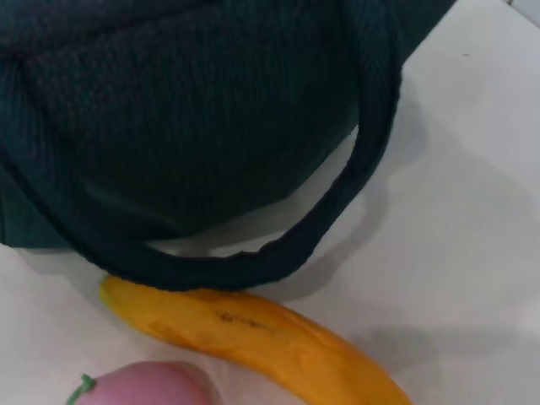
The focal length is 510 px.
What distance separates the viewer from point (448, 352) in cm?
26.8

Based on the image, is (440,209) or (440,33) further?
(440,33)

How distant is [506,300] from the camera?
0.932 ft

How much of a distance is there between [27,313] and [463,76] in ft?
1.046

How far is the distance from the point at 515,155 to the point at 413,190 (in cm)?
7.3

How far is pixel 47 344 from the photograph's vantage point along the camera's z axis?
26.6cm

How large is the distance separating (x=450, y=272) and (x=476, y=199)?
5.5cm

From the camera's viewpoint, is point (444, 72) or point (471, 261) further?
point (444, 72)

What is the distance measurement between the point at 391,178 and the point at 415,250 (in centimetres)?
4.9

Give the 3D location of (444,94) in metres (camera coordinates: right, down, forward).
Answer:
(0.117, -0.077, 0.358)

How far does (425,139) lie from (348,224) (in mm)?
86

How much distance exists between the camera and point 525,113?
348 millimetres

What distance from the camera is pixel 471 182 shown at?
0.324 m

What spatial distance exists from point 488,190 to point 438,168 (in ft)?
0.108

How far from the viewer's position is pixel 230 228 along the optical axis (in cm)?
29.8

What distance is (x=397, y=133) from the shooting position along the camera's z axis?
0.339 meters

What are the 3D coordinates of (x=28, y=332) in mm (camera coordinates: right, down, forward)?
(-129, 67, 269)

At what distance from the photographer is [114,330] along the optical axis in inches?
10.65

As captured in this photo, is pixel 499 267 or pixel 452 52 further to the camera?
pixel 452 52

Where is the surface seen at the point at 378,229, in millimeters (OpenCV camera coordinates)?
(61, 15, 304)

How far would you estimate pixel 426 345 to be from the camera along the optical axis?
0.883 ft
